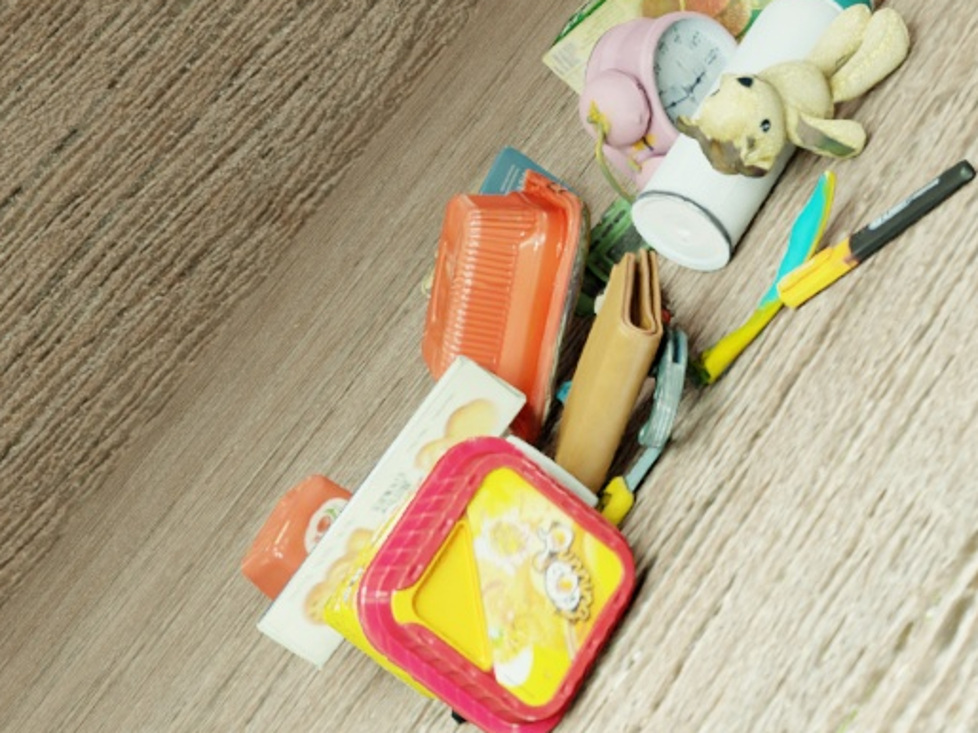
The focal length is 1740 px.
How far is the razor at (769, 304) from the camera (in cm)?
91.6
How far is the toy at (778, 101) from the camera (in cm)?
99.9
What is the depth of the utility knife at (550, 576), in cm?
89.9
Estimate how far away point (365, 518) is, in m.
0.965
